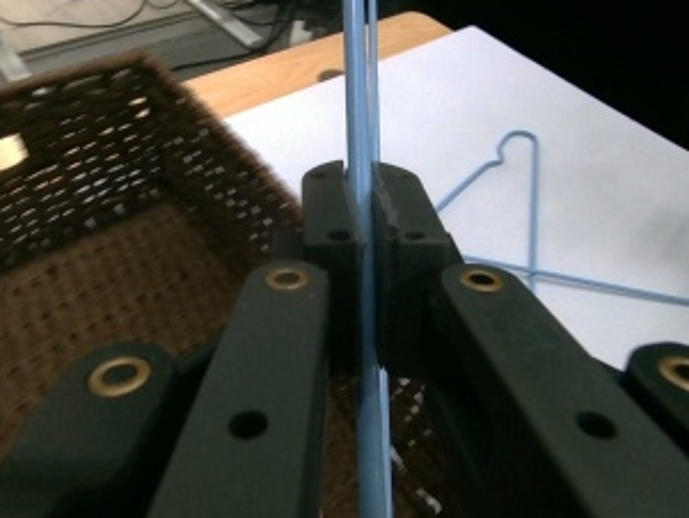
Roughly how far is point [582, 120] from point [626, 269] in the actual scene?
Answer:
I'd say 8.9 inches.
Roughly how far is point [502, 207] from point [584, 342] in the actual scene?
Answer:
I'd say 5.7 inches.
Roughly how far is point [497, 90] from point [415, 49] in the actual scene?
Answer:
I'd say 4.7 inches.
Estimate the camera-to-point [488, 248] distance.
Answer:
The camera is 17.0 inches from point [488, 248].
